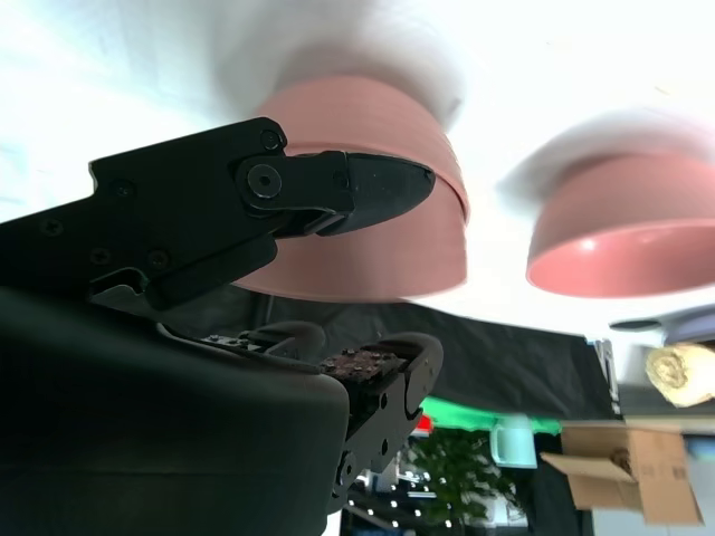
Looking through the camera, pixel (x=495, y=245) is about 37 cm away.
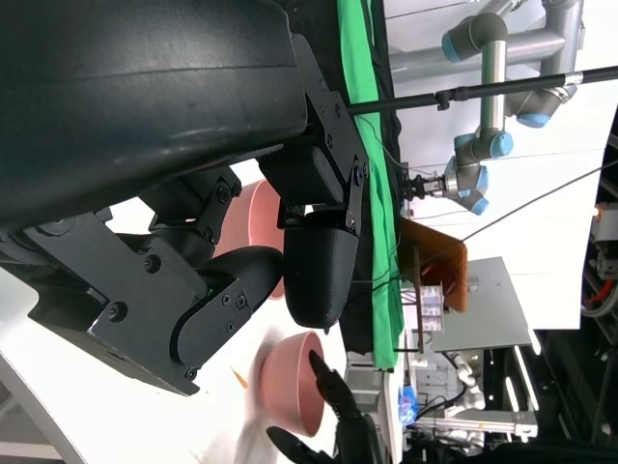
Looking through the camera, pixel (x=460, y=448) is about 265 cm away.
